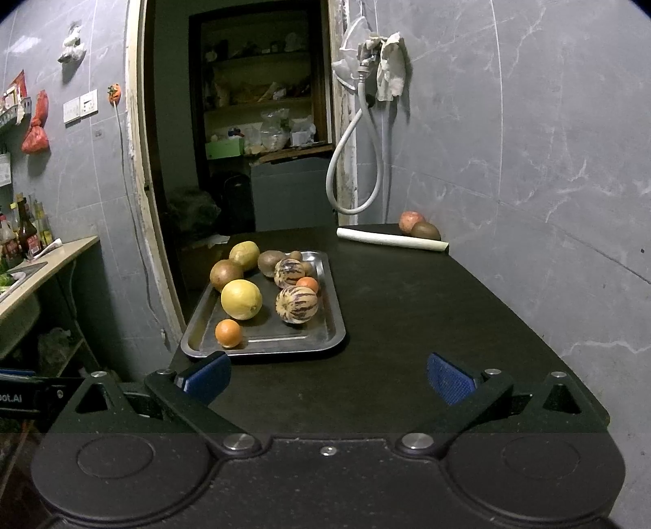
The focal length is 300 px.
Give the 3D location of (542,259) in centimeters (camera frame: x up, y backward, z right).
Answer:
(2.3, -34.1, 28.7)

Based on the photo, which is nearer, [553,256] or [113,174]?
[553,256]

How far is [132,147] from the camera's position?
84.4cm

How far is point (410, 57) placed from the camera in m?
0.61

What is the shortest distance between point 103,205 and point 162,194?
0.25 meters

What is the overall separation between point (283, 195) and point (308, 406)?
47.47 inches

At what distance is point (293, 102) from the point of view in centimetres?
199.4

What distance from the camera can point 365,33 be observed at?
741 mm

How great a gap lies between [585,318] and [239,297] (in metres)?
0.44

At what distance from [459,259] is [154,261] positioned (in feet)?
3.38

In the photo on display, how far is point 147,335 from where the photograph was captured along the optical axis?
1.14 meters

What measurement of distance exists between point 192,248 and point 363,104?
147.3cm

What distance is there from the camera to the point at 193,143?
192.8 cm

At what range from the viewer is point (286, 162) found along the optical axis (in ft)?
4.27

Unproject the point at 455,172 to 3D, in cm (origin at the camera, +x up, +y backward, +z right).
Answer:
(20.5, -54.2, 24.8)

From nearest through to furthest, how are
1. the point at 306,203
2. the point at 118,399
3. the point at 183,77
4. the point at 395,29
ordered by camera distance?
the point at 118,399
the point at 395,29
the point at 306,203
the point at 183,77

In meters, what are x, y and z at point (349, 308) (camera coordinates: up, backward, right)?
(-0.045, -0.440, 0.029)

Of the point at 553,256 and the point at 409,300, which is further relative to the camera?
the point at 409,300

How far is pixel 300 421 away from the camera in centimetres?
26.2

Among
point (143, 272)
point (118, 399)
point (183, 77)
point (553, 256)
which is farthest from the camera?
point (183, 77)

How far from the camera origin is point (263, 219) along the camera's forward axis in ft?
4.59

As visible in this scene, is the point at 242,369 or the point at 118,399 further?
the point at 242,369

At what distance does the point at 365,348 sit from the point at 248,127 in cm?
214.8
